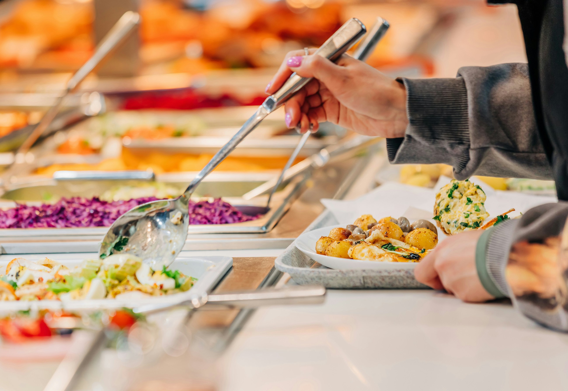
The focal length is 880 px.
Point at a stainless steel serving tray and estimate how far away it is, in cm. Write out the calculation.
Position in the image: (240, 150)
Opposite edges: (124, 145), (337, 140)
Size in pixels = √((337 - 124)² + (145 - 140)²) = 213 px
Real size ≈ 47.3 cm
Depth = focal length × real size / size in pixels = 880 × 47.3 / 213 = 195.4 cm
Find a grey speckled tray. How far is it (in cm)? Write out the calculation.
Position in the image: (339, 276)
Opposite edges: (277, 257), (427, 288)
Size in pixels = √((427 - 277)² + (288 - 257)²) = 153 px
Real size ≈ 16.9 cm
Depth = focal length × real size / size in pixels = 880 × 16.9 / 153 = 97.2 cm
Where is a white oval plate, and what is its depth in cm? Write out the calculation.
Position in the image: (338, 262)
Opposite edges: (295, 242), (413, 268)
Size in pixels = √((413 - 295)² + (268 - 242)²) = 121 px
Real size ≈ 13.7 cm
Depth = focal length × real size / size in pixels = 880 × 13.7 / 121 = 99.6 cm
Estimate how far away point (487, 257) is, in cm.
90.1
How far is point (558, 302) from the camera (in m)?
0.86
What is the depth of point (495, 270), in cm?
89.3
